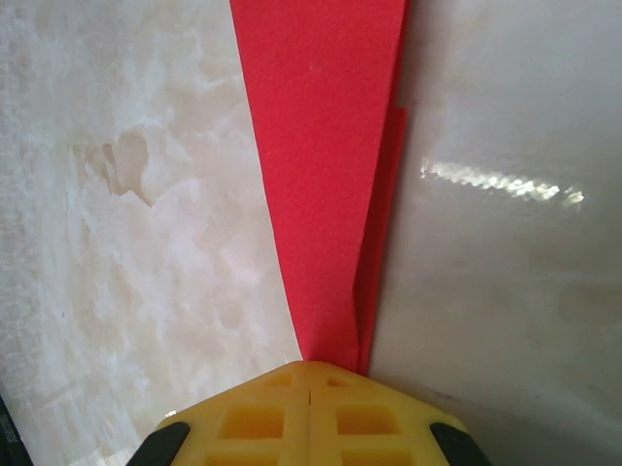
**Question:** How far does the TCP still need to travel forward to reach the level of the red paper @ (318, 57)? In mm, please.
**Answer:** 14 mm.

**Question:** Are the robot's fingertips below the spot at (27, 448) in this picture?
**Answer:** No.

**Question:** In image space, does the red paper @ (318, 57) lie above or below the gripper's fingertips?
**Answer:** Above.

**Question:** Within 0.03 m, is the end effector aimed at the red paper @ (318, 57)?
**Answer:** No

